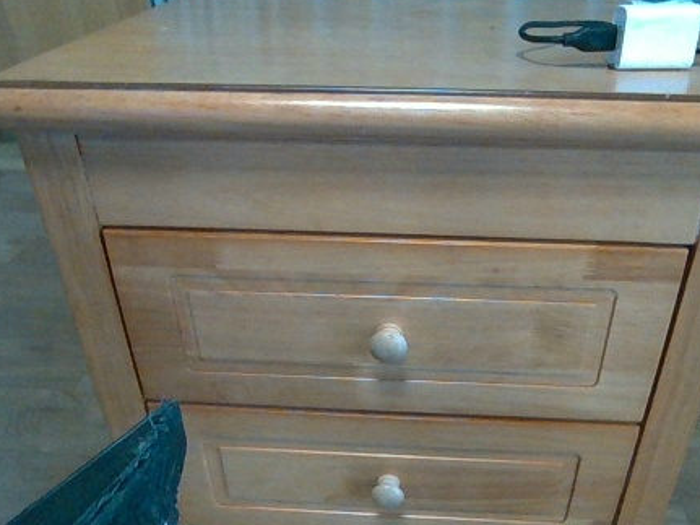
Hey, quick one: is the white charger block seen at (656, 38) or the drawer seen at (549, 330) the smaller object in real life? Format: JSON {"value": "white charger block"}
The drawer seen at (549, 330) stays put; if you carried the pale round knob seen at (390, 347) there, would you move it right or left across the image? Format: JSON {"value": "right"}
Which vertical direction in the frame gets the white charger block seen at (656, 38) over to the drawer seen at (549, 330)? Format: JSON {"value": "down"}
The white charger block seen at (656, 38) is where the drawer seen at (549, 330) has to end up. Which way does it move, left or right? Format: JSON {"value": "right"}
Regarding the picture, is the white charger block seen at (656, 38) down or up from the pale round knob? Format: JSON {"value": "up"}
